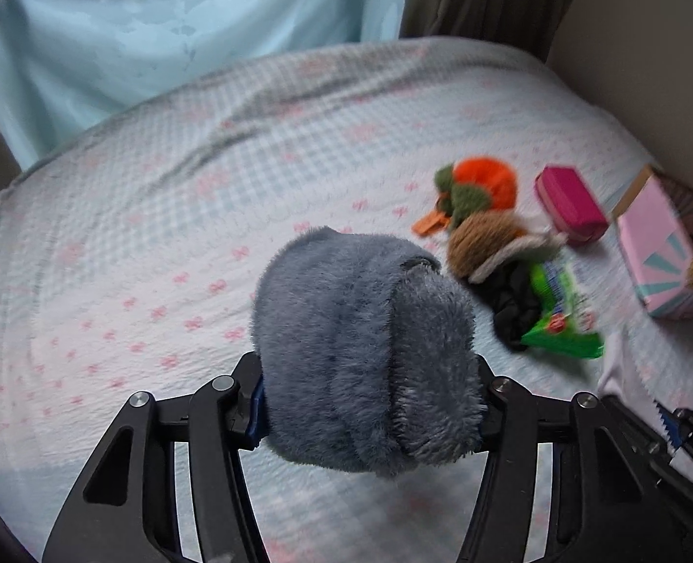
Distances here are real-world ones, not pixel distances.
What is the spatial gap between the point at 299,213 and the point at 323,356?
22.6 cm

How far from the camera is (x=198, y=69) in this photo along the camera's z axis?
56.0 centimetres

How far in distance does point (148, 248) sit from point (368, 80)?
402 mm

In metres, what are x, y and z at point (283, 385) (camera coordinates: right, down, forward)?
(-0.017, 0.028, 0.077)

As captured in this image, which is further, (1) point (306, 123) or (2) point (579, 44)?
(2) point (579, 44)

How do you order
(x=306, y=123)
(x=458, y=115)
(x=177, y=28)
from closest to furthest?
(x=306, y=123) → (x=458, y=115) → (x=177, y=28)

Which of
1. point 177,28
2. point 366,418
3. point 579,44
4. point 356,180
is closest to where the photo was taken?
point 366,418

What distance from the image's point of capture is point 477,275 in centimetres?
22.7

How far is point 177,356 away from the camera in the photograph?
20.7cm

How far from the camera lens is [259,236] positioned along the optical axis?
267 mm

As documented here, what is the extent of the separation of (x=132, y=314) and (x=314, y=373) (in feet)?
0.78

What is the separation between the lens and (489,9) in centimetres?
53.2

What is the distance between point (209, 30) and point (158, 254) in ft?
2.11

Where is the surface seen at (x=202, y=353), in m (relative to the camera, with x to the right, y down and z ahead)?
(-0.112, 0.058, 0.210)

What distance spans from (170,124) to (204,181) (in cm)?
16.8

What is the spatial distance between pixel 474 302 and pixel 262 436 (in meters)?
0.21

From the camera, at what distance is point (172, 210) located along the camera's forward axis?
279mm

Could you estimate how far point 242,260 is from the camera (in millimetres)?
253

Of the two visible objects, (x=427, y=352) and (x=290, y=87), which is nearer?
(x=427, y=352)

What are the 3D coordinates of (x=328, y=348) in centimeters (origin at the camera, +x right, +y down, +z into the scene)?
(-0.5, 1.7, 7.4)

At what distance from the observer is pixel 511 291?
0.22 m

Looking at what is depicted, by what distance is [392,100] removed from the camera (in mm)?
396

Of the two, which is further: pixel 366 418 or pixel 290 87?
pixel 290 87
